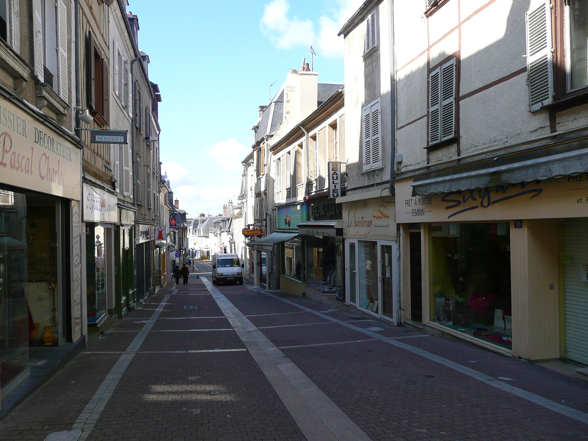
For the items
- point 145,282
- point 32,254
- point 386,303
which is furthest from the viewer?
point 145,282

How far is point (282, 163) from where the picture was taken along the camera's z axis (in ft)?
86.0

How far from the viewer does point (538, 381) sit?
660 centimetres

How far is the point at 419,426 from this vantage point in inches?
201

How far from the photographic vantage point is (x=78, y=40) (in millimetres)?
9699

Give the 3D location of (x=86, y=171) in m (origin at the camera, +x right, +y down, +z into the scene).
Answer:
(-4.38, -1.04, 10.00)

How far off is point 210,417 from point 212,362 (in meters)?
2.82

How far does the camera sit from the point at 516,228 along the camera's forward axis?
7.79 metres

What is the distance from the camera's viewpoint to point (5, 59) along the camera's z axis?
5.58 metres

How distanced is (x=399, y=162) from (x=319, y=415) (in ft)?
25.2

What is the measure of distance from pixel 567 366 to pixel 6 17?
916 cm

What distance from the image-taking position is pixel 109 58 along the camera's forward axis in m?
13.5

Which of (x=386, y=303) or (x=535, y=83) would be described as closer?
(x=535, y=83)

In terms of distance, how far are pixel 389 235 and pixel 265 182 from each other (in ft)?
63.7

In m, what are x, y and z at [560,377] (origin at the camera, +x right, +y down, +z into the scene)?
(3.70, 2.19, 6.75)

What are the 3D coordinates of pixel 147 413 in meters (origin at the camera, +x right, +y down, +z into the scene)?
(-1.69, 2.23, 5.50)

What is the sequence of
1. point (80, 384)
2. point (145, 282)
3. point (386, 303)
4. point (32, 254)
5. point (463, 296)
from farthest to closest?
point (145, 282), point (386, 303), point (463, 296), point (32, 254), point (80, 384)

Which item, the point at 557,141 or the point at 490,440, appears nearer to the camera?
the point at 490,440

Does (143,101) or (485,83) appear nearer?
(485,83)

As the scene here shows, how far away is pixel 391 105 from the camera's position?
12289mm

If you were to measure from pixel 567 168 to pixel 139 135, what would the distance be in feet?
57.3

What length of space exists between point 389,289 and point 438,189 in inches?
163

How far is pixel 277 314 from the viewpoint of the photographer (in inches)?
596
